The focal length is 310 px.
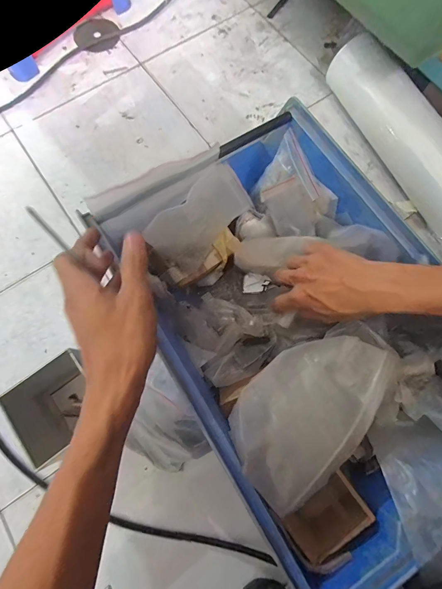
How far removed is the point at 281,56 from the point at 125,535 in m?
0.942

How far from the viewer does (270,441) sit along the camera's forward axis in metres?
0.300

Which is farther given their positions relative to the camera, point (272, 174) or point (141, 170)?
point (141, 170)

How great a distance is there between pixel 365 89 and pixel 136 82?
18.21 inches

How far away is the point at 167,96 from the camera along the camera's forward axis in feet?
2.149

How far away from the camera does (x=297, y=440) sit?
0.302m

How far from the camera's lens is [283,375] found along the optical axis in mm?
330

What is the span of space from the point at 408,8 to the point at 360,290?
1.349 feet

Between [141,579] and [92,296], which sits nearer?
[92,296]

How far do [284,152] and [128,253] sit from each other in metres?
0.303

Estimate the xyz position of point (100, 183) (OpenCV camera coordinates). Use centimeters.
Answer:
(-23.1, -21.4, 59.4)

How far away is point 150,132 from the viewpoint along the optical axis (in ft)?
2.074

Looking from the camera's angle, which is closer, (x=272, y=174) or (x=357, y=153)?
(x=272, y=174)

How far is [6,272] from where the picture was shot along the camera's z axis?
0.550m

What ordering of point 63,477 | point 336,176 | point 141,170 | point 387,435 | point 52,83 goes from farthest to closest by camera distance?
point 52,83
point 141,170
point 336,176
point 387,435
point 63,477

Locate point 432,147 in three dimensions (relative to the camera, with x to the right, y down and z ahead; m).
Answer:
(0.351, -0.245, 0.514)

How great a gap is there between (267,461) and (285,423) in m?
0.039

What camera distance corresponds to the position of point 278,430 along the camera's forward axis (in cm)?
30.5

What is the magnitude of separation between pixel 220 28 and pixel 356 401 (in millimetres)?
836

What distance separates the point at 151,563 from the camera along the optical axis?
0.431 meters

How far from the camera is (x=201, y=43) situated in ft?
2.297

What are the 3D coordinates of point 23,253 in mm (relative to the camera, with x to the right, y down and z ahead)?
(-357, -75, 561)

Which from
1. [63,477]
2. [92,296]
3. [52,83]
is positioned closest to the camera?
[63,477]
